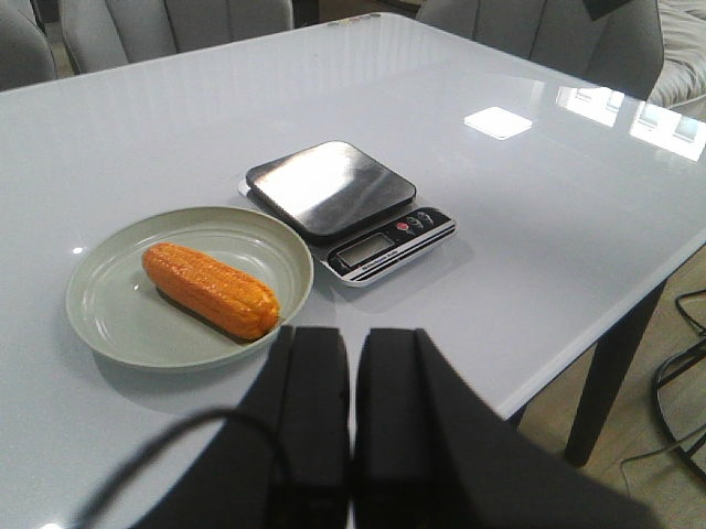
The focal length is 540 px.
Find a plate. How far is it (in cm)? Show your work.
Location: (118, 313)
Opposite edges: (66, 311), (313, 266)
Apparent span = √((313 − 66)² + (311 − 266)²) = 251 px
Real span ≈ 19.2 cm
Distance from the camera = focal length × real span ÷ apparent span = 540 × 19.2 ÷ 251 = 41.3 cm
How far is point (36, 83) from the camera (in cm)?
98.1
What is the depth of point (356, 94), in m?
0.83
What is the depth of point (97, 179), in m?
0.62
